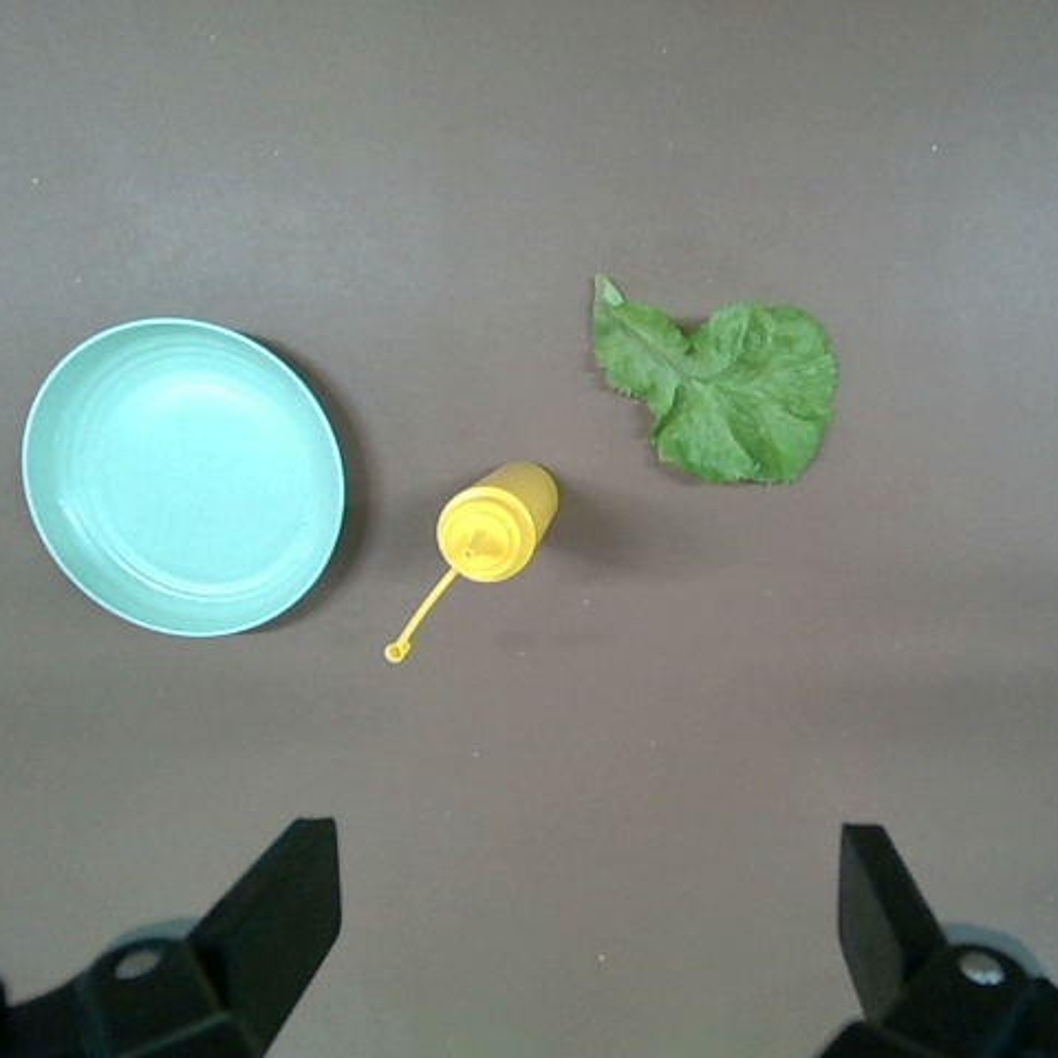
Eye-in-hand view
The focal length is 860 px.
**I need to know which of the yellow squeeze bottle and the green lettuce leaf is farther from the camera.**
green lettuce leaf

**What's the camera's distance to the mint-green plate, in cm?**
54.3

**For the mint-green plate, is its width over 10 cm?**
yes

